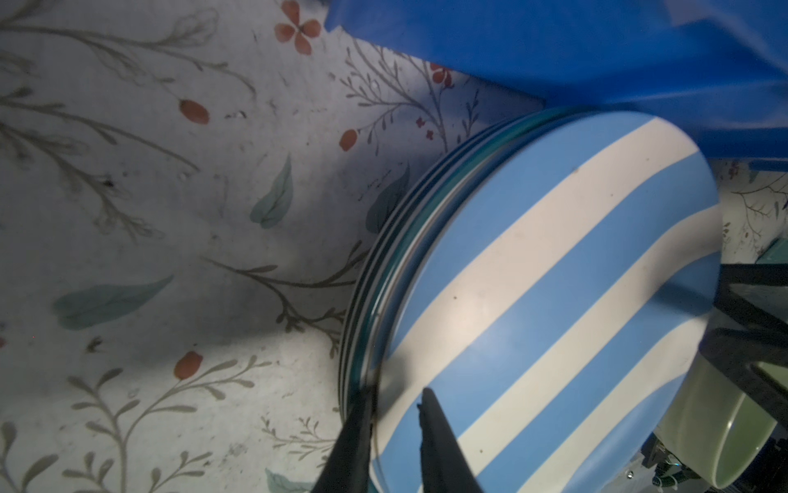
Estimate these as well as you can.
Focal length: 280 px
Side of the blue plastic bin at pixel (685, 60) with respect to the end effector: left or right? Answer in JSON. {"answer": "right"}
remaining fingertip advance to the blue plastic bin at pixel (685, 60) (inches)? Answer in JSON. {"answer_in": 1.5}
